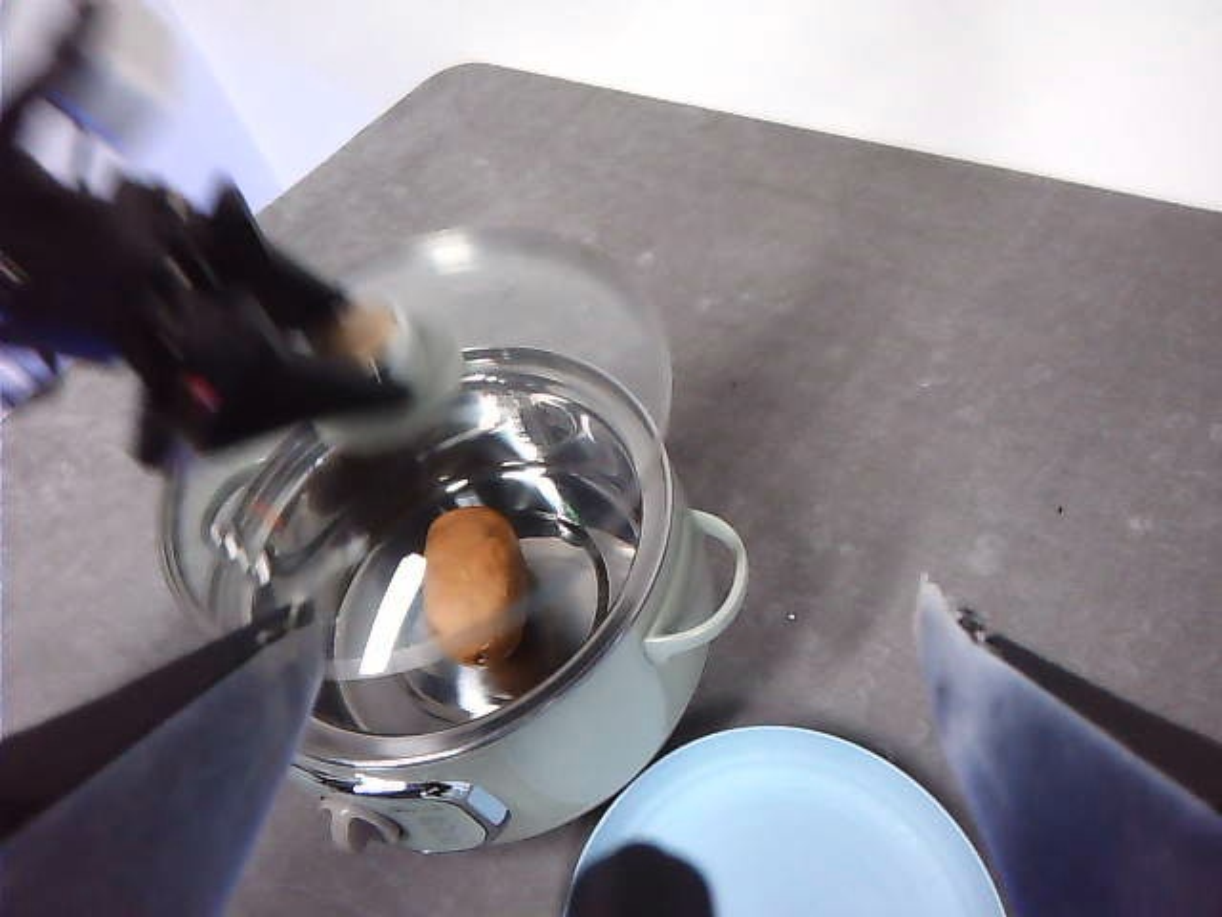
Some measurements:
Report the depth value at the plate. Roughly 426 millimeters from the viewpoint.
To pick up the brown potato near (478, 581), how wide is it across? My estimate is 52 millimeters.
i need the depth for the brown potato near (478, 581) That's 430 millimeters.
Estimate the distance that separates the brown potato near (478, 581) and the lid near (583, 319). It's about 298 millimeters.
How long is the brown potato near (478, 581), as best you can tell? 82 millimeters end to end.
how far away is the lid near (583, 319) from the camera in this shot Approximately 672 millimeters.
